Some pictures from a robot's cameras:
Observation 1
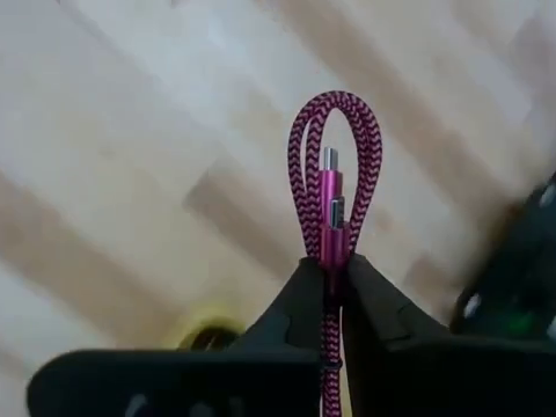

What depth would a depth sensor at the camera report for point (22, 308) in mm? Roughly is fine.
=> approx. 205 millimetres
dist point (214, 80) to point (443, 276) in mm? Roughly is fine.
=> approx. 215 millimetres
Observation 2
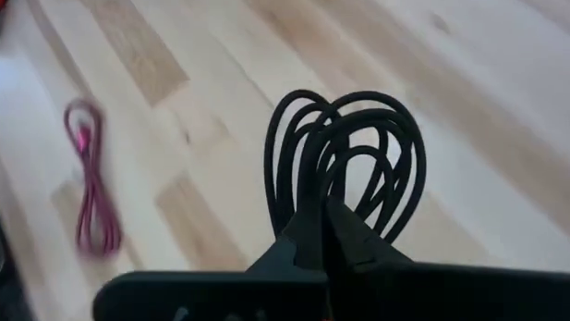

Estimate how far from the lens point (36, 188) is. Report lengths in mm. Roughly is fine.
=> approx. 301 millimetres
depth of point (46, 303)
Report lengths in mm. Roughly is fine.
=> approx. 263 millimetres
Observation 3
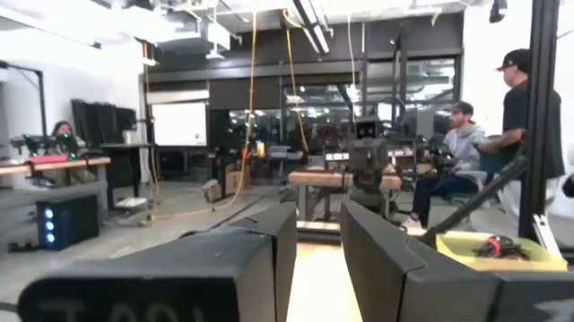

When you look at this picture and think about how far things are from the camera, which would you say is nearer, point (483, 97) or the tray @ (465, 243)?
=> the tray @ (465, 243)
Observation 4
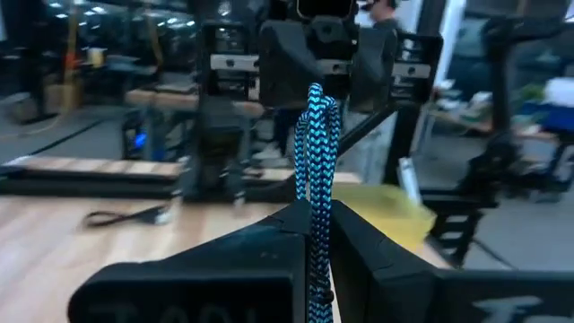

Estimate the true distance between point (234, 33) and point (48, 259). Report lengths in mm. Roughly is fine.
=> approx. 360 millimetres
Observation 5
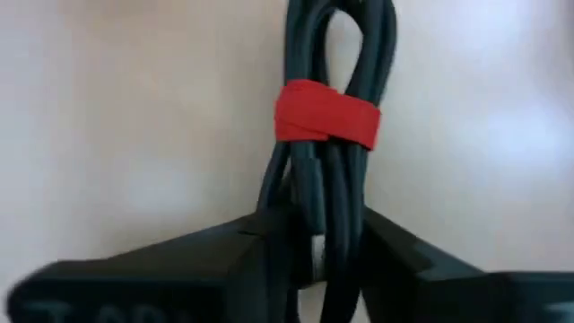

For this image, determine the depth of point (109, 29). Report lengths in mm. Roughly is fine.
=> approx. 102 millimetres
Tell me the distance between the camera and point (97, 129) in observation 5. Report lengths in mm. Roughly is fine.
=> approx. 100 millimetres
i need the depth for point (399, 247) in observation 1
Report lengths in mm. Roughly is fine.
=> approx. 270 millimetres
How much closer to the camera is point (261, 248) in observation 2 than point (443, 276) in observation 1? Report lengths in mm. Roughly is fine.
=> 53 millimetres
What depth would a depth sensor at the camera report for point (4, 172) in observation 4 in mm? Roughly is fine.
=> approx. 506 millimetres
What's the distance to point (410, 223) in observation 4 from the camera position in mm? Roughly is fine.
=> approx. 429 millimetres
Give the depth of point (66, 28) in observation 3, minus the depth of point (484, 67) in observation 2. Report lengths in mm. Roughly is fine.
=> 4245 millimetres
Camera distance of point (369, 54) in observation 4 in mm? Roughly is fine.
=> approx. 192 millimetres
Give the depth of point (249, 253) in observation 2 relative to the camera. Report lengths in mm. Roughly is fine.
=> approx. 230 millimetres
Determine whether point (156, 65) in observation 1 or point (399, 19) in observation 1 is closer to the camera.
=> point (156, 65) in observation 1
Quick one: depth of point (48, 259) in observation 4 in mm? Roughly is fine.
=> approx. 350 millimetres
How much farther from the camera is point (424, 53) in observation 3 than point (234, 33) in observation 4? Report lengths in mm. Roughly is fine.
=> 4201 millimetres
